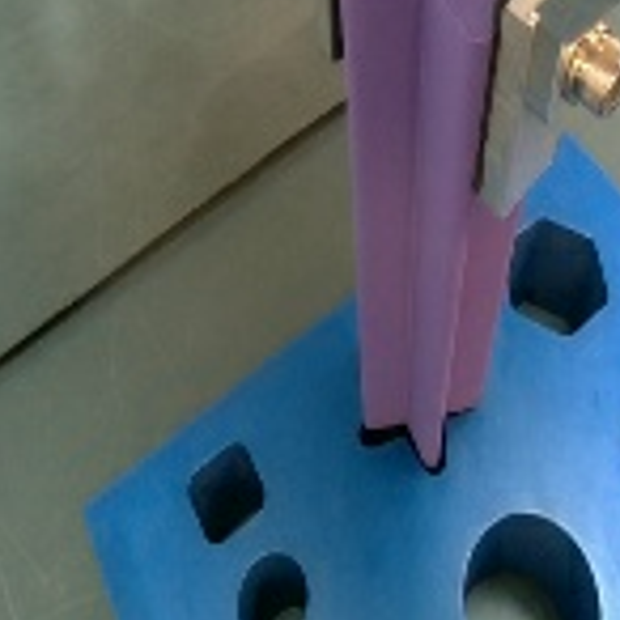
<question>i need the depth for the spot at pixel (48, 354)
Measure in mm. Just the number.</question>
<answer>330</answer>
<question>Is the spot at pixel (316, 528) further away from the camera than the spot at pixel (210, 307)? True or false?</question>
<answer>False</answer>
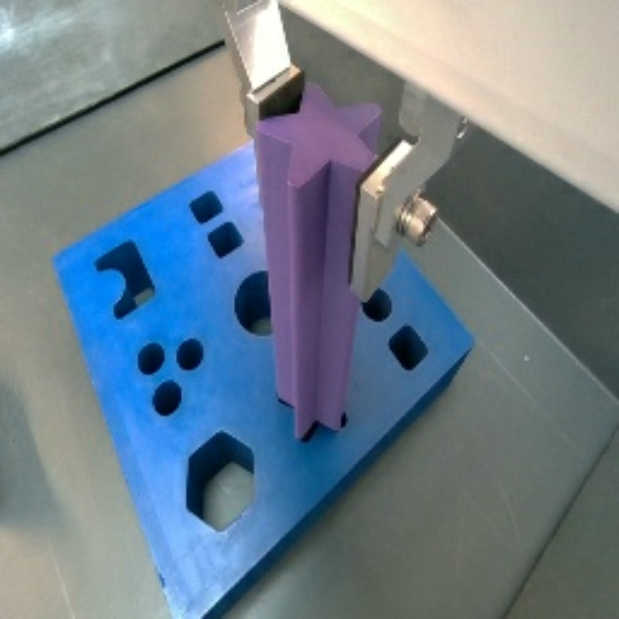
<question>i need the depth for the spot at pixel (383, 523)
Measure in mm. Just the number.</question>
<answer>259</answer>
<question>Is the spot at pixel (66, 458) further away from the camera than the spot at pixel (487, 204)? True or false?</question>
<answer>False</answer>
